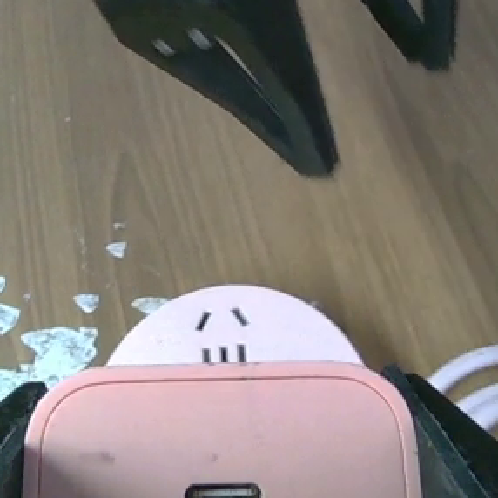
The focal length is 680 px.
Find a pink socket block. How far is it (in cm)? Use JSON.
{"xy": [244, 481], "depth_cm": 7.2}
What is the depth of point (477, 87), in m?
0.318
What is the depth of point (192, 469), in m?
0.073
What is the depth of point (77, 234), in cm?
31.6
